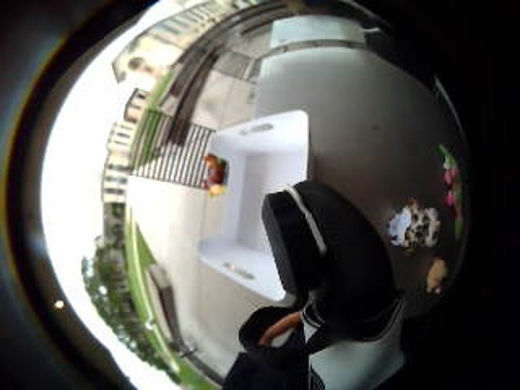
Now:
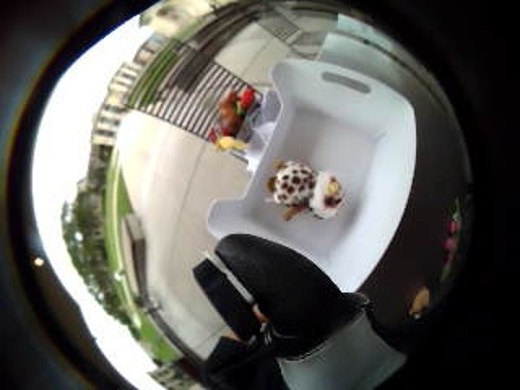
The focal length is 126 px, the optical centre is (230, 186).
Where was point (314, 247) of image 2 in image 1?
hidden
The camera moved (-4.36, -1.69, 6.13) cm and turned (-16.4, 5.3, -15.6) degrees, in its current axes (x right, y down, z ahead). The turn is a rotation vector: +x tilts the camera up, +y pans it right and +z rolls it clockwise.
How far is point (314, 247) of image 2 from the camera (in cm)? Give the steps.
Same point in image 1: hidden, so can't triangulate
Depth ≈ 24.2 cm
